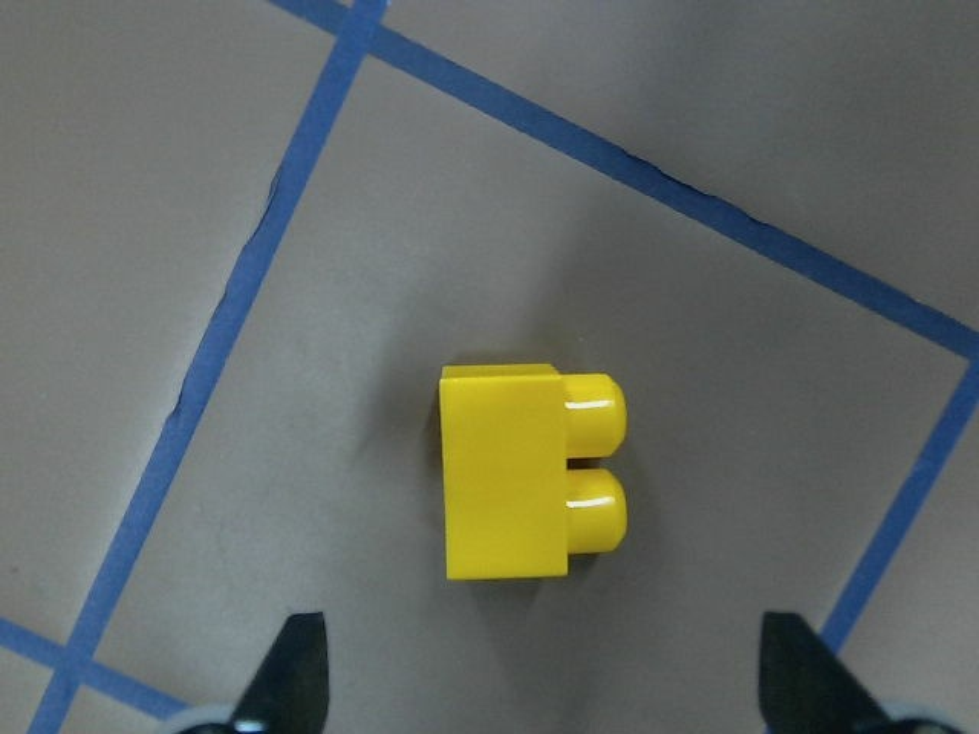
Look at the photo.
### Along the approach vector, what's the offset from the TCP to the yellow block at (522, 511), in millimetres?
About 53 millimetres, forward only.

